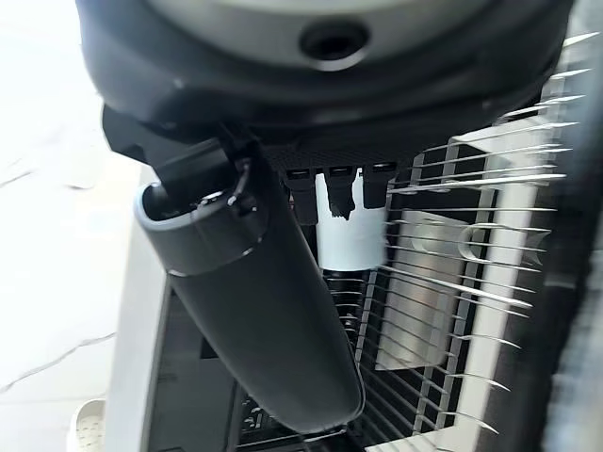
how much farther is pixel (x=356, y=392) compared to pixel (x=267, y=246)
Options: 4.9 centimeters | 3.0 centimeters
3.0 centimeters
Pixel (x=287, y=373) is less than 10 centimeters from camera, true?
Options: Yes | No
Yes
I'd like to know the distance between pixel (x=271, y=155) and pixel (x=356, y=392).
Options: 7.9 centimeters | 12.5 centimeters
7.9 centimeters
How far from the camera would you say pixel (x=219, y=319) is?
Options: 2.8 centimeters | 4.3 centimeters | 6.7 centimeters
6.7 centimeters
